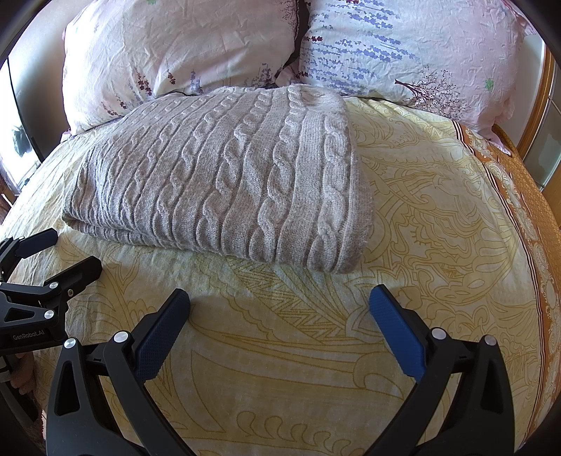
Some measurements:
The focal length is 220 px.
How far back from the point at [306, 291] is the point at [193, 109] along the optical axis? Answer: approx. 3.5 centimetres
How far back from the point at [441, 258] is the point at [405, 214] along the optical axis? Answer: approx. 2.3 centimetres
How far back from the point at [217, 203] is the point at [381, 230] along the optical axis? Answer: approx. 3.5 centimetres
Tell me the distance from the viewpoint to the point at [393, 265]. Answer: approx. 11.4 centimetres
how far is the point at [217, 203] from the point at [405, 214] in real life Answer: approx. 12.7 centimetres
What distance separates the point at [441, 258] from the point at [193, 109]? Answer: approx. 21.3 centimetres
